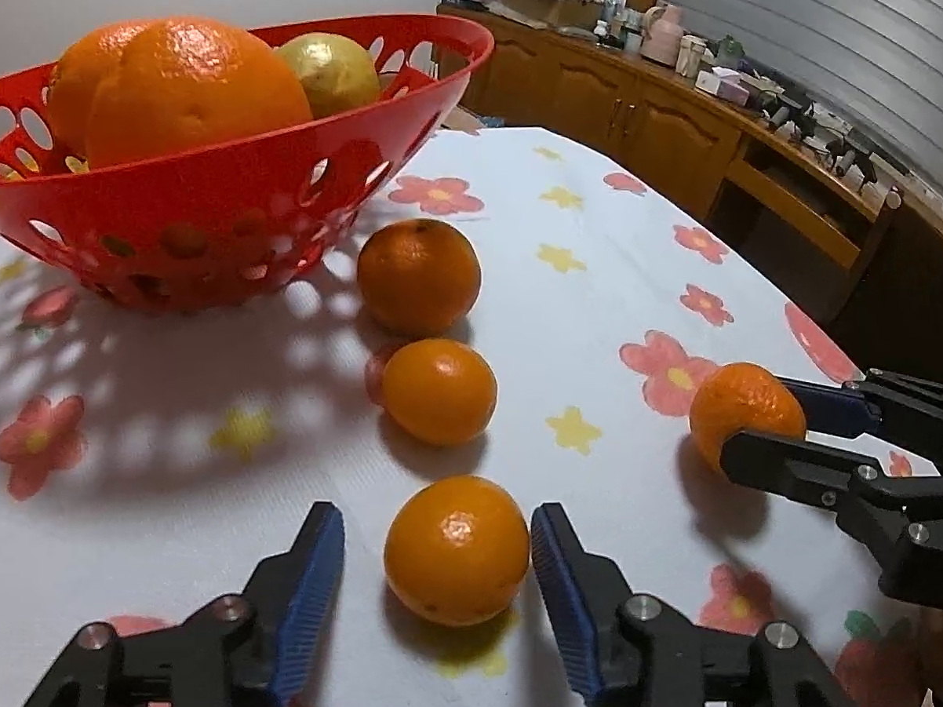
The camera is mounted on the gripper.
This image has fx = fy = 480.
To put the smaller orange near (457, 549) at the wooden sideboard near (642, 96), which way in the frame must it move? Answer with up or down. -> up
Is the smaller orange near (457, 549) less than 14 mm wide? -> No.
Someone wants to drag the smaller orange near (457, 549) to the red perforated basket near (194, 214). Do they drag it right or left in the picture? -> left
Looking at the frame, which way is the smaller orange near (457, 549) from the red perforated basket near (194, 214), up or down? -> down
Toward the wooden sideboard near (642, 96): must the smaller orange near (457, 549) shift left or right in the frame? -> right
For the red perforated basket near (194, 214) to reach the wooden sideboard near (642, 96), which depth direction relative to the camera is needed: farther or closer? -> farther
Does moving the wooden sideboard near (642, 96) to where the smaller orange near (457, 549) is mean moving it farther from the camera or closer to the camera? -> closer
